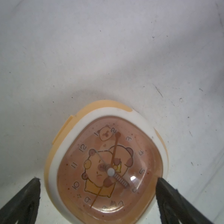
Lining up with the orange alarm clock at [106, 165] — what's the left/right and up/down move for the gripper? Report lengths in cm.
Right 1.0 cm / up 0.9 cm

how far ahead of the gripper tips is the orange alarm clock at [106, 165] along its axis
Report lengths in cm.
0.8 cm

